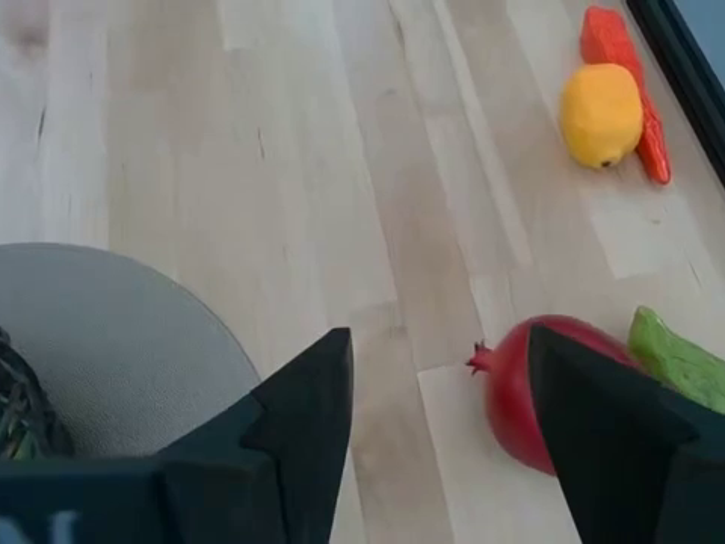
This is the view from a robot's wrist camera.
red chili (x, y) - (624, 61)
closer to camera (pixel (443, 473) vs pixel (355, 209)) - pixel (443, 473)
lemon (x, y) - (601, 112)
